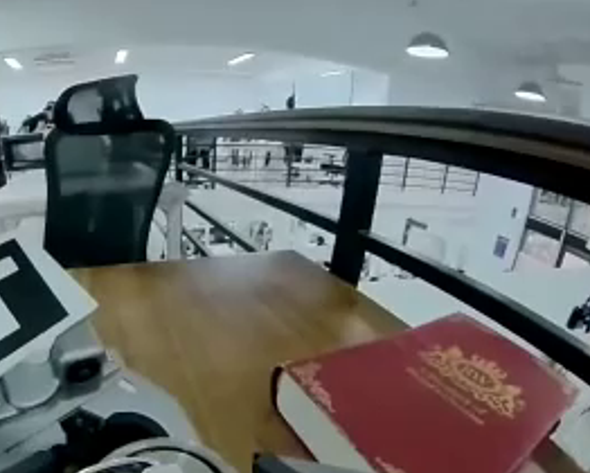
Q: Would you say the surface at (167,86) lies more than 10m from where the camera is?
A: No.
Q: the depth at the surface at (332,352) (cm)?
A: It's 30.8cm away.
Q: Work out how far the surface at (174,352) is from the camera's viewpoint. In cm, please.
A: Depth: 33.5cm.
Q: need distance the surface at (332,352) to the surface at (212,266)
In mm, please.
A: Somewhere around 328mm.
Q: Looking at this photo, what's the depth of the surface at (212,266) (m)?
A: Close to 0.580m.
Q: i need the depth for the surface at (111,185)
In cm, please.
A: Estimated at 92.8cm.
